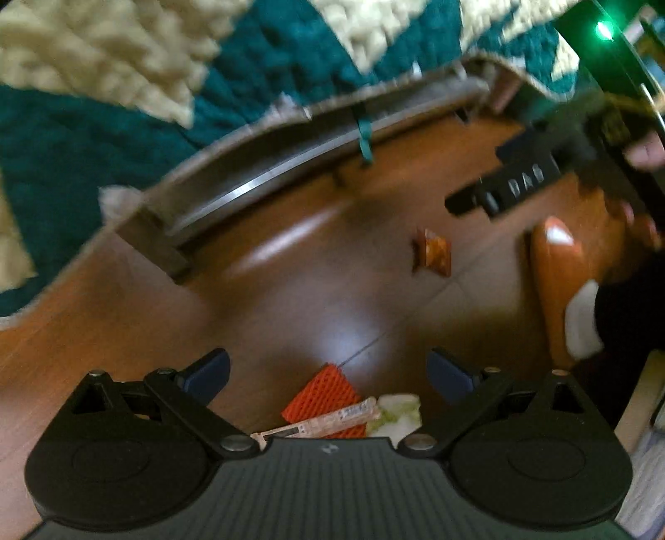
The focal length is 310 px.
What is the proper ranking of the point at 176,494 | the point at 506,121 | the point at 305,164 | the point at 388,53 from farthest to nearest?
the point at 506,121 > the point at 305,164 > the point at 388,53 > the point at 176,494

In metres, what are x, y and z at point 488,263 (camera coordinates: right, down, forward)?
(0.247, -0.021, 0.443)

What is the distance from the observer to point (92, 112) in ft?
0.357

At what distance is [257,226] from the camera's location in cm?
41.4

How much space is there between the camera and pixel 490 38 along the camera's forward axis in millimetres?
258

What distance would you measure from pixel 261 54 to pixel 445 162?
418 mm

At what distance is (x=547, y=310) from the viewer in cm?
42.6

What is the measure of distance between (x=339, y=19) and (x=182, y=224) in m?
0.237

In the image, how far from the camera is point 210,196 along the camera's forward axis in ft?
0.973

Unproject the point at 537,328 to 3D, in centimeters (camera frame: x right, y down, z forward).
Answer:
(34.1, 8.5, 42.8)

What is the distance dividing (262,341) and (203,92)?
0.294m

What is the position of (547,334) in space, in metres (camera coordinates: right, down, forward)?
(0.366, 0.096, 0.428)

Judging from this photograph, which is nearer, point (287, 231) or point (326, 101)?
point (326, 101)

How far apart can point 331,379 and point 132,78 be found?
0.349 metres

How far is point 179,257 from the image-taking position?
334 millimetres

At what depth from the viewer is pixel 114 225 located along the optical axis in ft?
0.584

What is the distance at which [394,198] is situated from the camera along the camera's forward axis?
0.450m

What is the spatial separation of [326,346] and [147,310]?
24.3 centimetres

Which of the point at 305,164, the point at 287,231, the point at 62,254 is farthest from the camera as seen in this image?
the point at 287,231

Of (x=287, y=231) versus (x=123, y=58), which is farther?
(x=287, y=231)

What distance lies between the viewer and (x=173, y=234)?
286mm

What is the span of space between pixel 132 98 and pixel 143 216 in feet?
0.445

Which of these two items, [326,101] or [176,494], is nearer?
[176,494]
